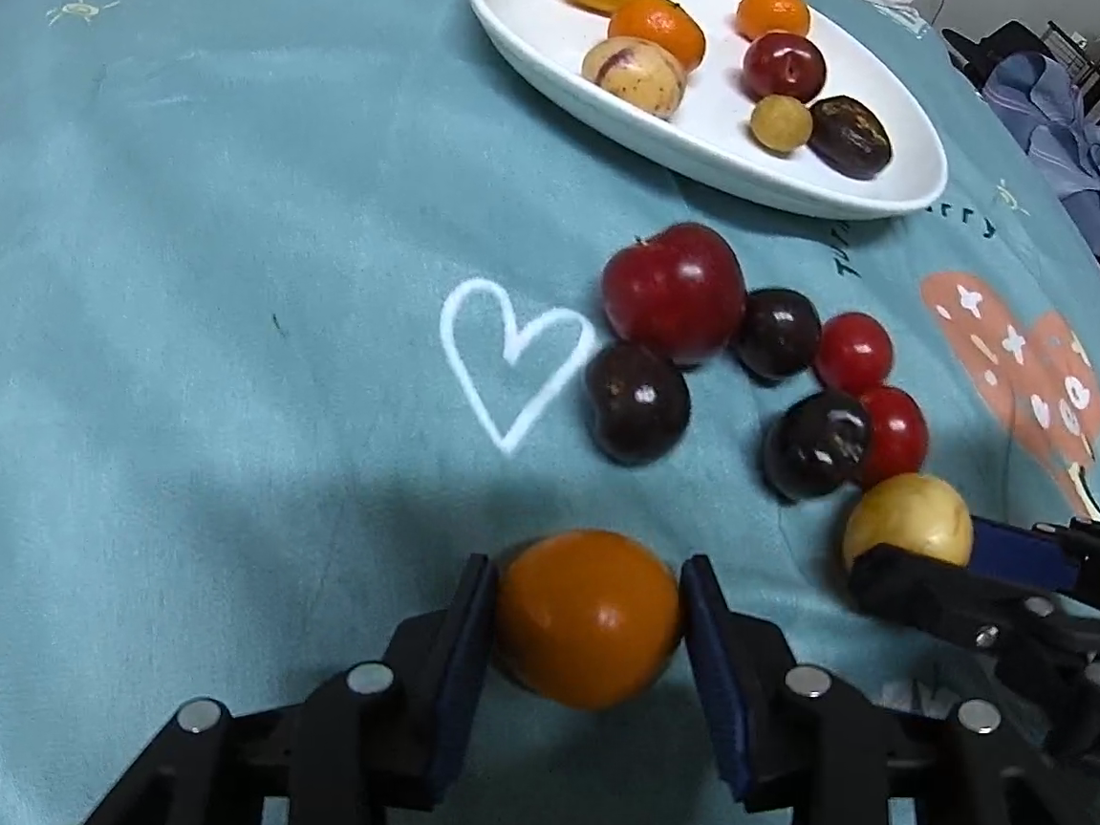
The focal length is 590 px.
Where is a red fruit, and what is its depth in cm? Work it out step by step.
Location: (674, 293)
Opposite edges: (612, 327), (740, 269)
Apparent size = √((740 − 612)² + (327 − 269)²) = 141 px
True size ≈ 3.8 cm
Distance = focal length × true size / apparent size = 590 × 3.8 / 141 = 15.9 cm
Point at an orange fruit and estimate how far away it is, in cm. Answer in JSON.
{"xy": [589, 613], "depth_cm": 10.2}
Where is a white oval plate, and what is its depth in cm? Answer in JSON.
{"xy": [557, 38], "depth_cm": 23.4}
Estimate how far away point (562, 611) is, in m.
0.102
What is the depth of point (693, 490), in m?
0.154
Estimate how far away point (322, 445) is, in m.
0.131
